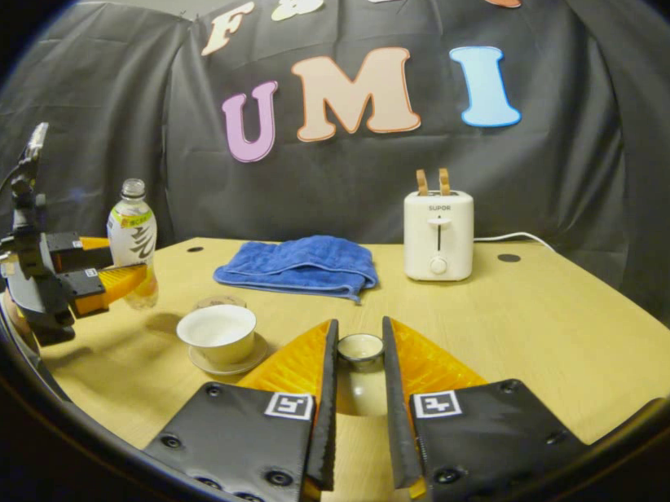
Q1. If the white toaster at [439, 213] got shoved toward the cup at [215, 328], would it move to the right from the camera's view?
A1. No.

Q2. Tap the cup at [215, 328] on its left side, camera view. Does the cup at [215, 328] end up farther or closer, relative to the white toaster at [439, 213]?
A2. Closer.

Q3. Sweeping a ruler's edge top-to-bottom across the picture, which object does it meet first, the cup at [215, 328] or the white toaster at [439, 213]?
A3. The white toaster.

